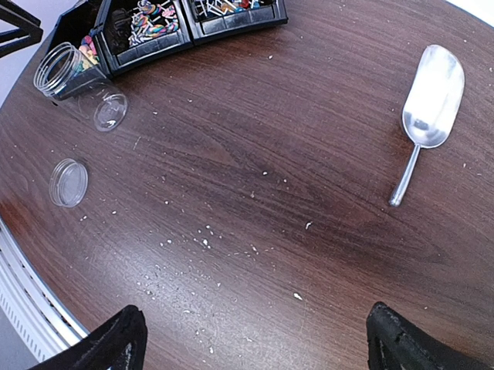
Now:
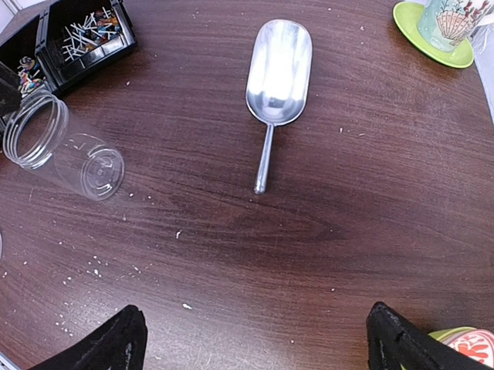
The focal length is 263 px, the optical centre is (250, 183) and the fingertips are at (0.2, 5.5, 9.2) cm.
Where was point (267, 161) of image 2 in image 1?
[409, 178]
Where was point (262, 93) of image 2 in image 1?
[411, 112]
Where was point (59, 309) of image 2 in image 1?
[147, 270]
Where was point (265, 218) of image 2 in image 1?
[391, 229]
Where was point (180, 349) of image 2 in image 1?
[275, 335]
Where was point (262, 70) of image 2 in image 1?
[418, 91]
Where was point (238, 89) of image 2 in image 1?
[384, 98]
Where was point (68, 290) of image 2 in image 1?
[164, 253]
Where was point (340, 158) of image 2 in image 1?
[459, 191]
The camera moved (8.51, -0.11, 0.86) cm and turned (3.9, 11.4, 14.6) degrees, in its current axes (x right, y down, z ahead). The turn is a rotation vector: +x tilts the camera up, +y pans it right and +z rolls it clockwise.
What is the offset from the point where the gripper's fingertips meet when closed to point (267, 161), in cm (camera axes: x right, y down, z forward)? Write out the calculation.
Match in image 1: (409, 178)
Lens distortion: too large to triangulate
Depth by eye ≈ 23.5 cm
Right of the camera = (x - centre x) × depth / focal length = (267 - 250) × 23.5 / 263 = 1.5 cm
Down from the camera = (y - centre y) × depth / focal length = (161 - 183) × 23.5 / 263 = -2.0 cm
From the fingertips = (right, down, depth) - fingertips = (1.5, -2.0, 23.5) - (0.2, 5.5, 9.2) = (1.3, -7.5, 14.3) cm
Between the fingers? no
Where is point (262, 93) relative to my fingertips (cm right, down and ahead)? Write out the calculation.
Match in image 1: (411, 112)
Lens distortion: too large to triangulate
Depth by eye ≈ 23.5 cm
Right of the camera ≈ 1.0 cm
Down from the camera ≈ -8.4 cm
From the fingertips = (right, down, depth) - fingertips = (1.0, -8.4, 23.5) - (0.2, 5.5, 9.2) = (0.8, -13.9, 14.3) cm
Between the fingers? no
